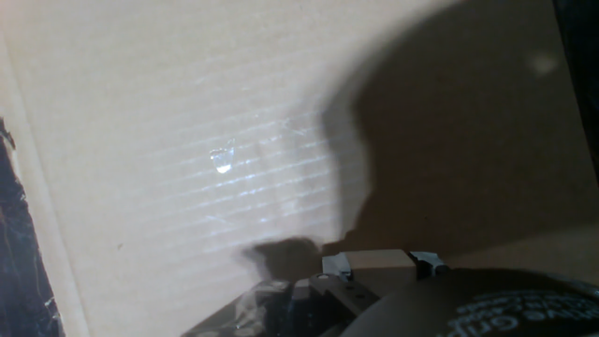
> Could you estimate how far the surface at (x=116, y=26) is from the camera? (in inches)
Roughly 8.6in.
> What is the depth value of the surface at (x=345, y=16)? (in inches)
8.6in.
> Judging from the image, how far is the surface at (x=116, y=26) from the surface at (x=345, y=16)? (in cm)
approx 11.8cm
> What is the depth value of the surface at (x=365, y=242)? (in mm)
Around 224mm.
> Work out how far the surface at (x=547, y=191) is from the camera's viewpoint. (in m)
It's about 0.224m away.
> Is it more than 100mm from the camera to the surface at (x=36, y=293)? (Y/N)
Y
